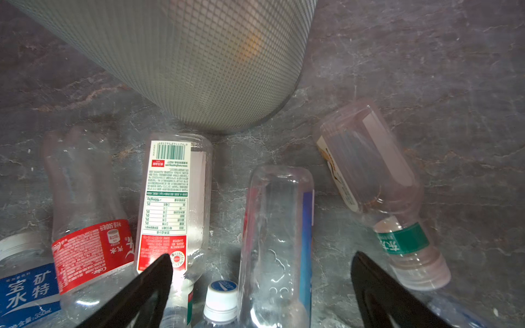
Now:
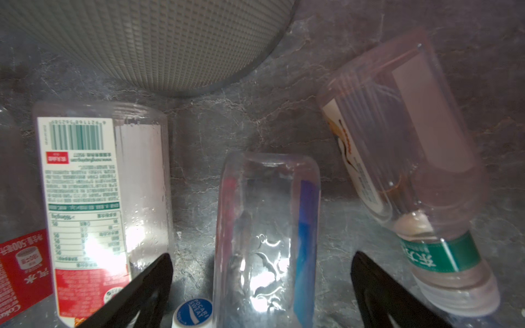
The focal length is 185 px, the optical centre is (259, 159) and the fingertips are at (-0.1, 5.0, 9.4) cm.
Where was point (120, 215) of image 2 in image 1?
[187, 201]
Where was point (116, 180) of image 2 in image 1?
[188, 178]
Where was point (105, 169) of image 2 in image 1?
[183, 171]
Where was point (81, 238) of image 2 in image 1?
[162, 213]
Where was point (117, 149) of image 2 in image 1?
[191, 160]
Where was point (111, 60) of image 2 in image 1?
[183, 107]
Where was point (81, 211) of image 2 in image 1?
[166, 196]
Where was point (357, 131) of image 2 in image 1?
[337, 155]
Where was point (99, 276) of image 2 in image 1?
[169, 241]
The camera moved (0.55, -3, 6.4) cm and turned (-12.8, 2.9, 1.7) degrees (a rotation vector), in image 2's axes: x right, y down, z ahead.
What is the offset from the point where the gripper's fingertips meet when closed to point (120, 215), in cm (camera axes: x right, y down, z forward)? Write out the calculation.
Match in image 1: (187, 201)
Lens distortion: small
Without the rotation = (187, 201) rotated by (12.8, -2.9, -1.7) degrees = (179, 162)
Disparity in x = 179 - 120 = 59 px
Pixels from centre = 179 - 259 = -80 px
Depth = (focal length * move right - pixels from centre * move ahead) / disparity = (185 * 0.55 - (-80) * 6.4) / 59 = (101.75 - (-512)) / 59 = 613.75 / 59 = 10.4 cm
Right of the camera = (x - centre x) * depth / focal length = (120 - 259) * 10.4 / 185 = -7.8 cm
Down from the camera = (y - centre y) * depth / focal length = (215 - 159) * 10.4 / 185 = 3.1 cm
Offset = (right, down, depth) - fingertips = (-7.8, 3.1, 10.4) - (-0.1, 5.0, 9.4) = (-7.7, -1.9, 1.0) cm
Between the fingers? no
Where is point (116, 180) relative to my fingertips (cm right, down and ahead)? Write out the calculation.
Match in image 1: (188, 178)
Lens distortion: small
Without the rotation = (188, 178) rotated by (12.8, -2.9, -1.7) degrees = (177, 139)
Disparity in x = 177 - 116 = 61 px
Pixels from centre = 177 - 259 = -82 px
Depth = (focal length * move right - pixels from centre * move ahead) / disparity = (185 * 0.55 - (-82) * 6.4) / 61 = (101.75 - (-524.8)) / 61 = 626.55 / 61 = 10.3 cm
Right of the camera = (x - centre x) * depth / focal length = (116 - 259) * 10.3 / 185 = -8.0 cm
Down from the camera = (y - centre y) * depth / focal length = (180 - 159) * 10.3 / 185 = 1.2 cm
Offset = (right, down, depth) - fingertips = (-8.0, 1.2, 10.3) - (-0.1, 5.0, 9.4) = (-7.9, -3.8, 0.9) cm
Between the fingers? no
